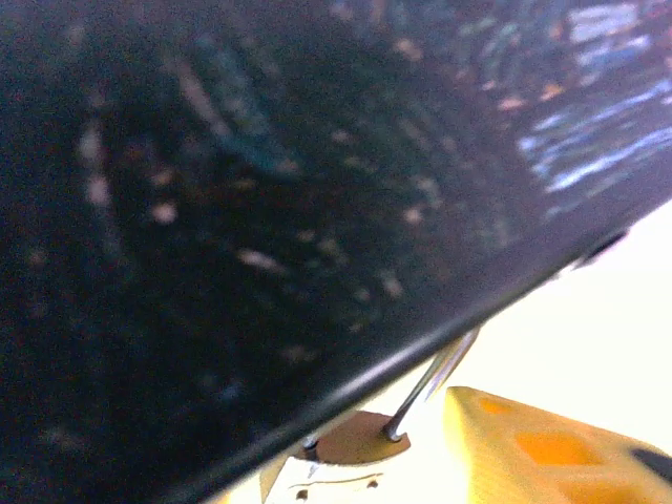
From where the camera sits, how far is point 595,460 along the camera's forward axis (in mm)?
60

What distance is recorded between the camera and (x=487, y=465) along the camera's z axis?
0.071 meters

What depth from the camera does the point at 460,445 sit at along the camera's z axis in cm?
8.4

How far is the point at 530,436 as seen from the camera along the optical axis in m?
0.068

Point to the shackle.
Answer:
(422, 384)
